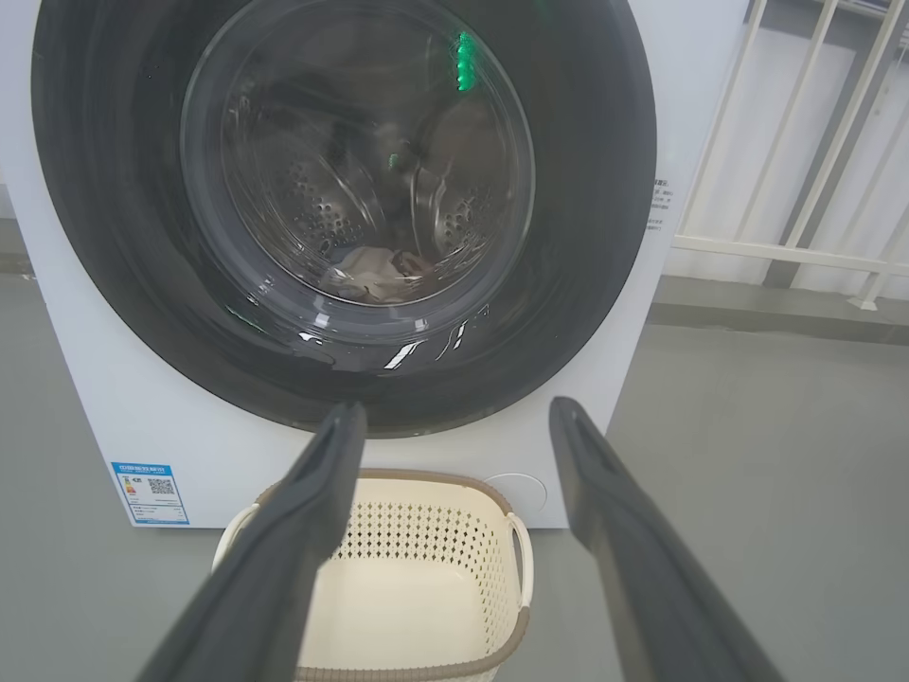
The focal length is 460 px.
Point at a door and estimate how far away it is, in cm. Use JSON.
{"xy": [585, 237], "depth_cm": 37.6}
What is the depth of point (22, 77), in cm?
30.8
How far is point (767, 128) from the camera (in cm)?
122.9
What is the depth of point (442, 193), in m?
0.414
